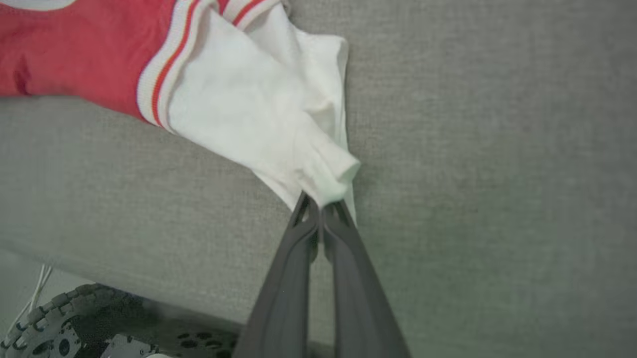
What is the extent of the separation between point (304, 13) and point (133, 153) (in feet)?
0.436

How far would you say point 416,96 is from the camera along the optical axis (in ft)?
0.388

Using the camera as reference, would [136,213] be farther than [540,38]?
Yes

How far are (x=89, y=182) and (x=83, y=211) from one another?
0.020 meters

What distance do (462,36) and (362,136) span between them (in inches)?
2.71

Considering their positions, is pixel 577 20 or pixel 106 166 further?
pixel 106 166

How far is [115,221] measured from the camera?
0.150 m

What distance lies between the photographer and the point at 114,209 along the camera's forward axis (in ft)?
0.494

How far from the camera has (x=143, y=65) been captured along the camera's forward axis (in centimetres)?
13.7

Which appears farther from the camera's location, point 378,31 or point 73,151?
point 73,151

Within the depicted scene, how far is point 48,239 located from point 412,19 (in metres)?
0.271

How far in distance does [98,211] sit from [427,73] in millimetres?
212

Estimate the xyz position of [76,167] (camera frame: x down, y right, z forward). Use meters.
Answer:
(-0.006, -0.163, 0.158)

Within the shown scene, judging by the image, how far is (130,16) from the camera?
0.142 meters

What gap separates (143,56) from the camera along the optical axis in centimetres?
13.8

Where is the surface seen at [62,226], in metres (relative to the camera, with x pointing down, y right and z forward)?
(0.035, -0.175, 0.159)

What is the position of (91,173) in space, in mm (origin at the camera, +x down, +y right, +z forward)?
(-2, -149, 156)

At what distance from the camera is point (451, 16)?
116mm

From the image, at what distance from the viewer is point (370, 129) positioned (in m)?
0.121

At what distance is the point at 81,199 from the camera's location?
0.512 feet

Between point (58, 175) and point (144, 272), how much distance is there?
97 mm
